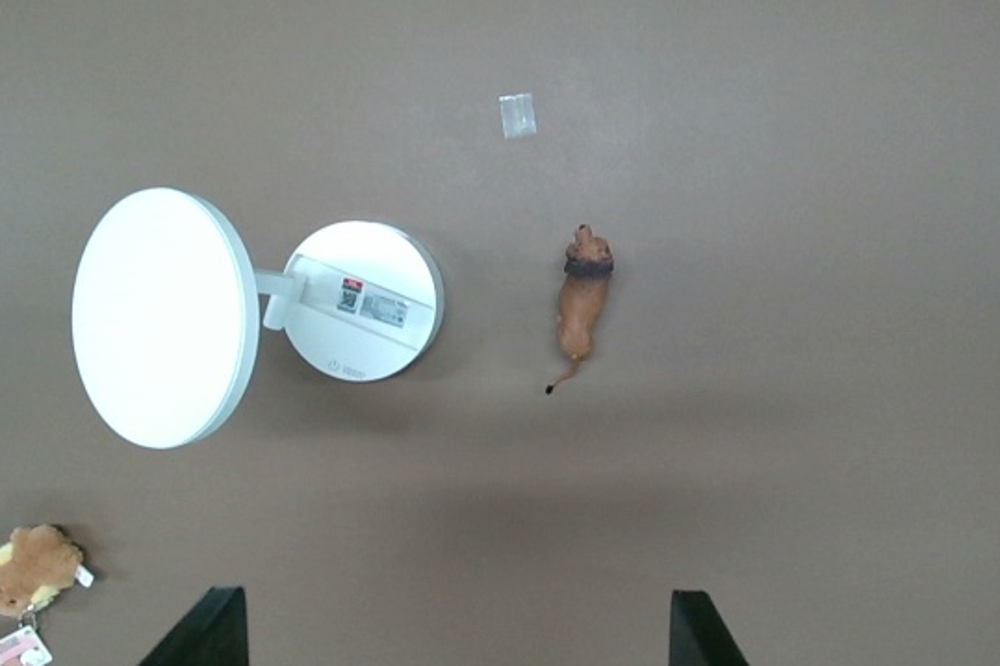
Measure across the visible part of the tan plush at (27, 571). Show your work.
Actual span ≈ 5.7 cm
Edge pixels: (5, 546), (53, 600)
Span in pixels = √((53 - 5)² + (600 - 546)²) = 72 px
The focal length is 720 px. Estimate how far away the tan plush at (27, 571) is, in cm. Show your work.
Distance = focal length · actual span / span in pixels = 720 · 5.7 / 72 = 57.0 cm
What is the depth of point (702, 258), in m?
0.53
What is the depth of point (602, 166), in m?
0.53
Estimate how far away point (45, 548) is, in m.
0.57
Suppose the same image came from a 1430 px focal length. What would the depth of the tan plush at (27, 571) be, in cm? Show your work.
Distance = focal length · actual span / span in pixels = 1430 · 5.7 / 72 = 113.2 cm
